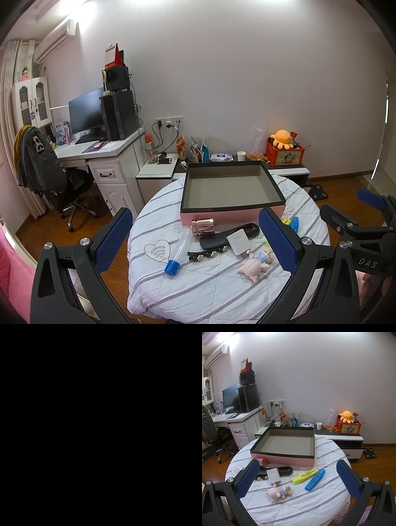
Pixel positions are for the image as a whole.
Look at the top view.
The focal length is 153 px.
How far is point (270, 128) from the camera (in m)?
1.260
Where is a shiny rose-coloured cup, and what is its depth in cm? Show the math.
Pixel: (202, 225)
Opposite edges: (191, 228), (214, 225)
Size in pixels = √((214 − 191)² + (228 − 225)²) = 23 px
Actual size ≈ 5.3 cm
Distance from the camera = focal length × actual size ÷ size in pixels = 153 × 5.3 ÷ 23 = 35.3 cm
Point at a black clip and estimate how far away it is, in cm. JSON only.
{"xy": [207, 255], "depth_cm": 29.1}
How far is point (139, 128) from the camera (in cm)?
129.8
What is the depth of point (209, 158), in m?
1.352
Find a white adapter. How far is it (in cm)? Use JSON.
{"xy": [239, 241], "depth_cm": 29.4}
